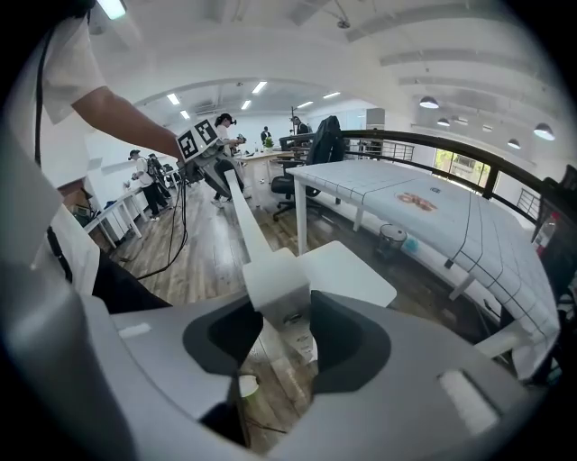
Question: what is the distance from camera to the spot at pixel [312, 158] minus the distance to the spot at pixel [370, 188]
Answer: 35.9 inches

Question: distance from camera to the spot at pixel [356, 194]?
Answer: 17.0 inches

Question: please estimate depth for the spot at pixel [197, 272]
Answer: 44.9 inches

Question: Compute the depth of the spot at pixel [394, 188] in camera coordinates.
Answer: 16.8 inches

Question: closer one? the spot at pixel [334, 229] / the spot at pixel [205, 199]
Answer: the spot at pixel [334, 229]

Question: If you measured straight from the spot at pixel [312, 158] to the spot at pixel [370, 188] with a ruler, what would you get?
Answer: 42.6 inches

